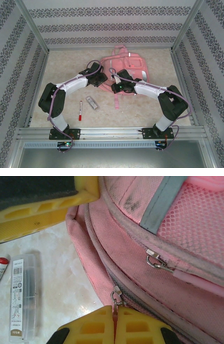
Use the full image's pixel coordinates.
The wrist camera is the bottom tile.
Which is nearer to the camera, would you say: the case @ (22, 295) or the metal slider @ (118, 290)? The metal slider.
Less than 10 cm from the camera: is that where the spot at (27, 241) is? No.
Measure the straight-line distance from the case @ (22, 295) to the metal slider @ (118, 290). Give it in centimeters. 17.3 cm.
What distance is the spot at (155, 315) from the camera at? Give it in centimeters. 8.8 cm.
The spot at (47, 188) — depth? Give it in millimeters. 45 mm.
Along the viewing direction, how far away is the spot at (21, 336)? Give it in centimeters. 19.1 cm.
